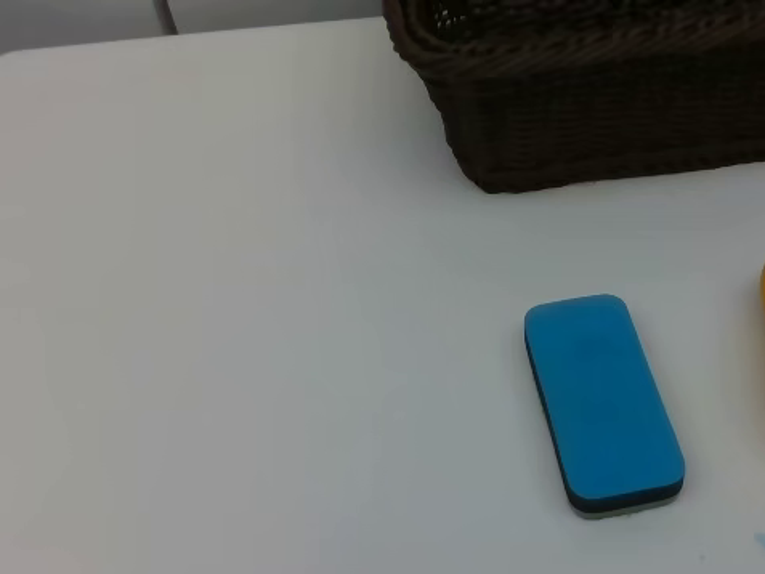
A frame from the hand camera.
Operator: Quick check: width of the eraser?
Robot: around 5.0 cm
